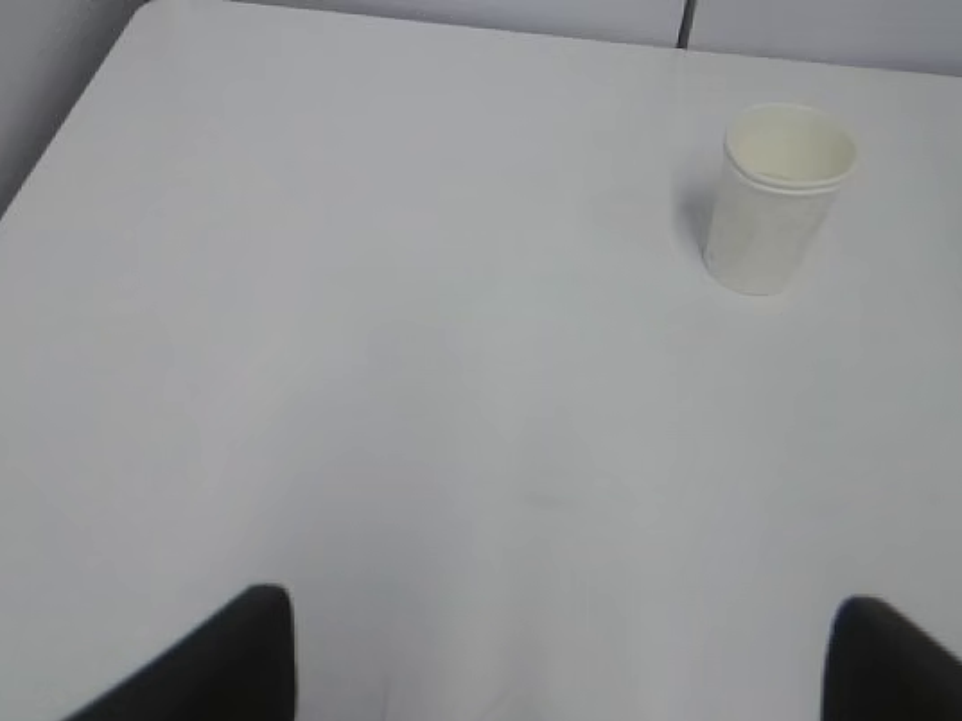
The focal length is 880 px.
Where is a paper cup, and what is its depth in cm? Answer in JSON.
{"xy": [790, 153], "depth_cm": 48.3}
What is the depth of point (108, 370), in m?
0.430
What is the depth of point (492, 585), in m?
0.374
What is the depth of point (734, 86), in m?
0.635
